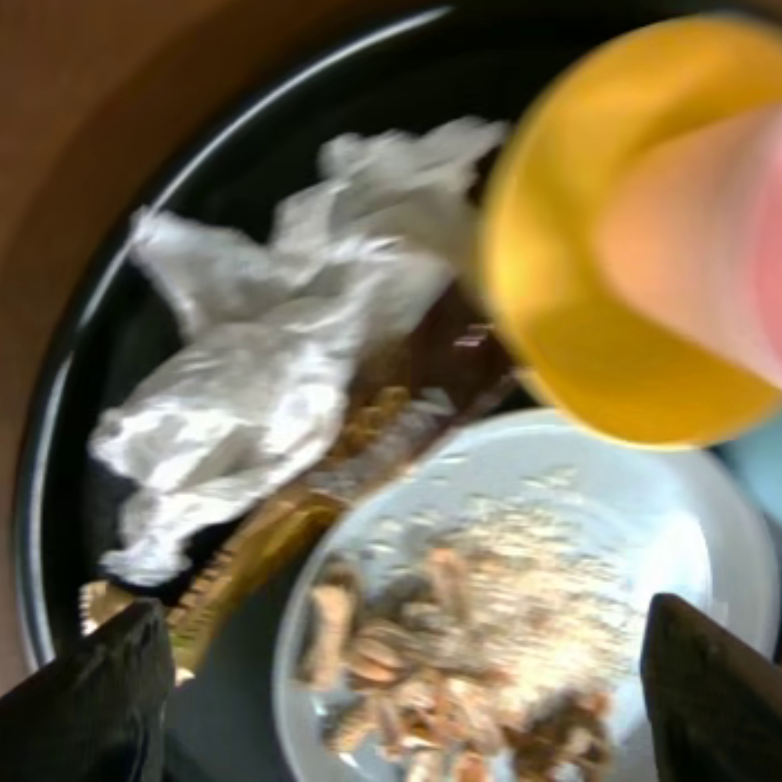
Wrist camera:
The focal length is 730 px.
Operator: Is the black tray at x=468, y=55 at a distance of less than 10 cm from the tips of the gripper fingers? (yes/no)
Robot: No.
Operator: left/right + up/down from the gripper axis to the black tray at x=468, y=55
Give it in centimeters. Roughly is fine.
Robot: It's 2 cm to the right and 6 cm up in the gripper's frame.
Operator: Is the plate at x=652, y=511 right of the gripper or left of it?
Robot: Pretty sure it's right.
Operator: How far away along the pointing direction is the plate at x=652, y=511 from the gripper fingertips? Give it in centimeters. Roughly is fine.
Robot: Something like 15 cm.
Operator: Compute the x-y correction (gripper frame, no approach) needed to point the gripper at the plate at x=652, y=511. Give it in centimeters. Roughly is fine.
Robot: The in-plane displacement from the gripper axis to the plate at x=652, y=511 amounts to 9 cm to the right and 9 cm down.
